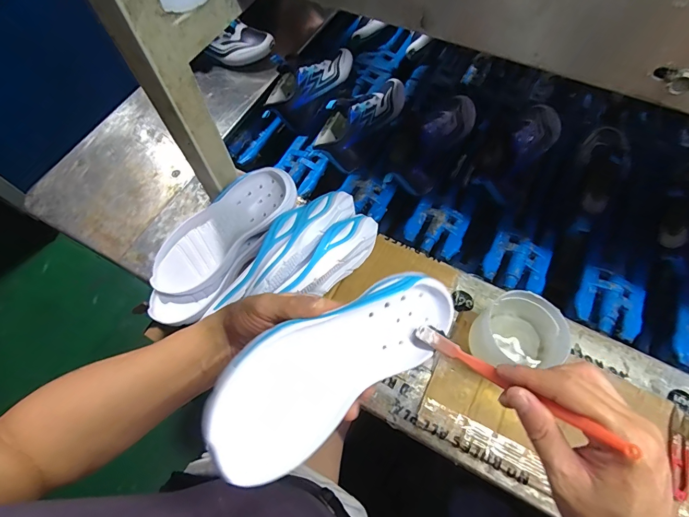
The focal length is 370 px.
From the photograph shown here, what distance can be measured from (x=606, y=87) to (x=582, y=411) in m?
0.24

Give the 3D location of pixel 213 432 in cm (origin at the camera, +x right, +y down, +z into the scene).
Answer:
(-8.5, 11.3, 23.9)

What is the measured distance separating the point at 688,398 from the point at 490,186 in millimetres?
383

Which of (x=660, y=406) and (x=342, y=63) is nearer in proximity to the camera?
(x=660, y=406)

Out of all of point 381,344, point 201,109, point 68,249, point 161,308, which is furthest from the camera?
point 68,249

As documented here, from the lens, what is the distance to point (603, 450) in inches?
8.76

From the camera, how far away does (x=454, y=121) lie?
0.66 m

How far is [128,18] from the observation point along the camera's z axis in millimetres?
304

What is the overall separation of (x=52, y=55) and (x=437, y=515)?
1.81 meters

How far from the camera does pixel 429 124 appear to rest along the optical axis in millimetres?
634

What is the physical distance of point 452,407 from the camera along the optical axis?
462mm

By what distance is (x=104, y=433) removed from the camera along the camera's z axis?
1.103 feet

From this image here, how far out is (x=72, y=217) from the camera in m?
0.61

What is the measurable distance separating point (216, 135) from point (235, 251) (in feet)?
0.51

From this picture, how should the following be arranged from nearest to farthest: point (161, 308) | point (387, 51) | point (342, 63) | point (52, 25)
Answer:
1. point (161, 308)
2. point (342, 63)
3. point (387, 51)
4. point (52, 25)

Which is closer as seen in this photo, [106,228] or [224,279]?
[224,279]

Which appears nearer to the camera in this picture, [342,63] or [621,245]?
[621,245]

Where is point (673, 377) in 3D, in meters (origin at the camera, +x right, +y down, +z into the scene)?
(0.421, 0.152, 0.472)

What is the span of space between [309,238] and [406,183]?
244 mm

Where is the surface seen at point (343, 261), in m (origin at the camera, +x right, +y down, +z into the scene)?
(-0.002, 0.004, 0.484)

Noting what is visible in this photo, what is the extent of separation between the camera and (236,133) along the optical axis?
2.305 ft

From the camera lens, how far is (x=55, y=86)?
125.8cm

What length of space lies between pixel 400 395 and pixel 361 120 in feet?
1.53
